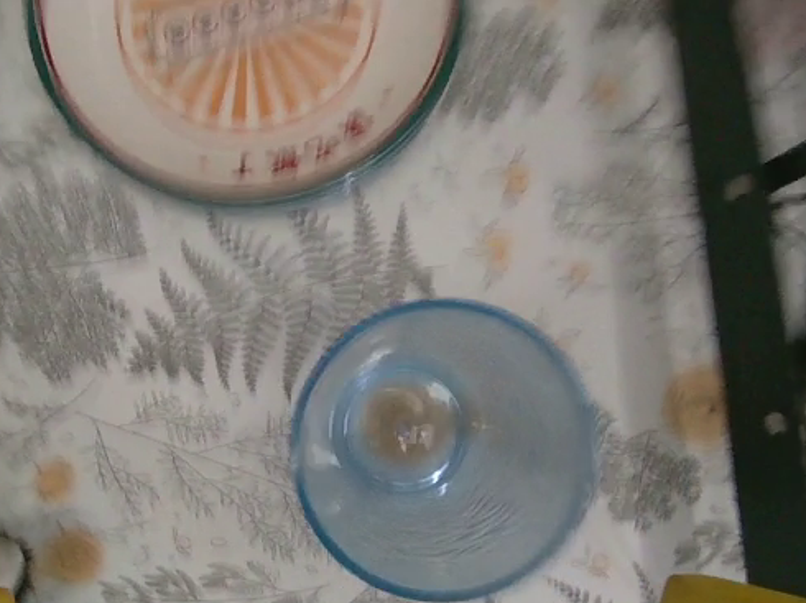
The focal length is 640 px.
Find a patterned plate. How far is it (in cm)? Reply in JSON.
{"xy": [231, 94], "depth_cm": 30.0}
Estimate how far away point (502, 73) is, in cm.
31.8
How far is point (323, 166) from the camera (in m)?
0.287
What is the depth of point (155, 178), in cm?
28.7
